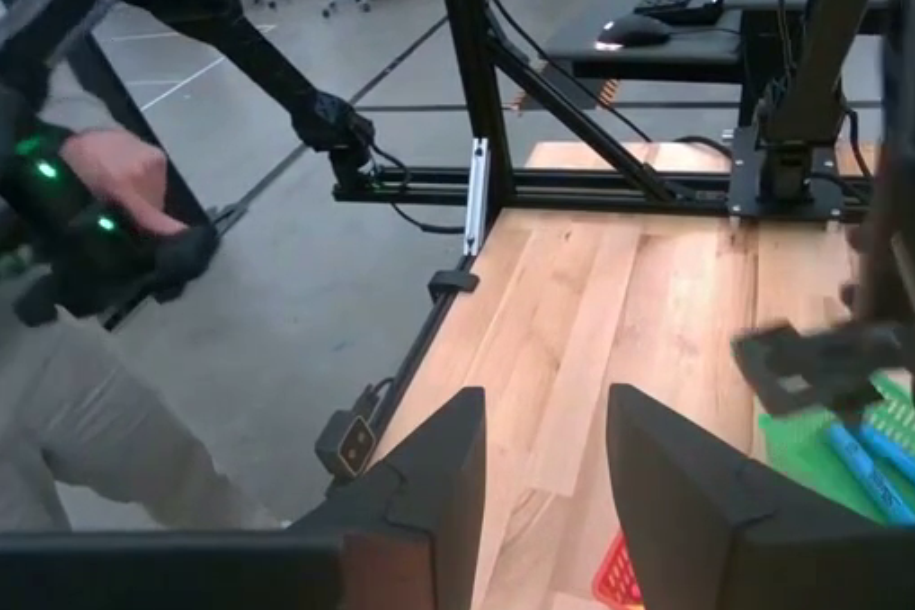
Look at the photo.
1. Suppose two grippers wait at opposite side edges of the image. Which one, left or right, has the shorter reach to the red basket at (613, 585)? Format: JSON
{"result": "right"}
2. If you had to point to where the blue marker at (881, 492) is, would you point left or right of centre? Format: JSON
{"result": "right"}
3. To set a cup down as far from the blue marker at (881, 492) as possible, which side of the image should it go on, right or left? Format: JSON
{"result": "left"}
